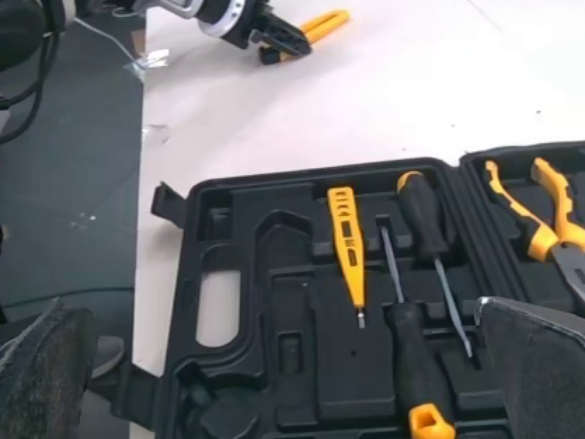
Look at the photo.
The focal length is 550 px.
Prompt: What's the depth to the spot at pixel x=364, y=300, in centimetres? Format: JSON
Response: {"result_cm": 33.2}

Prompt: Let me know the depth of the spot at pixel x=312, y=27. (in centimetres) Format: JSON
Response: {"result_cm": 63.9}

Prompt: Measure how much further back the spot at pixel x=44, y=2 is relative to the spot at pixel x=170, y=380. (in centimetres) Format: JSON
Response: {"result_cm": 11.4}

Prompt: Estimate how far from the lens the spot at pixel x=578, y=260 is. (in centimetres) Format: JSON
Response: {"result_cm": 33.8}

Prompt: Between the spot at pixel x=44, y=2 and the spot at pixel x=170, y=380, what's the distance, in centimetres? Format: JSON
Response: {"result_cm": 29.5}

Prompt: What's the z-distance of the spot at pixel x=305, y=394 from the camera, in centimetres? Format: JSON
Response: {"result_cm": 29.5}

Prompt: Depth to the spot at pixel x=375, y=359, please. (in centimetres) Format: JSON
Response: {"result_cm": 29.9}

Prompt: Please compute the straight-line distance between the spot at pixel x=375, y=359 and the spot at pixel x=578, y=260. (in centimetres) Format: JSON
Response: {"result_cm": 14.1}

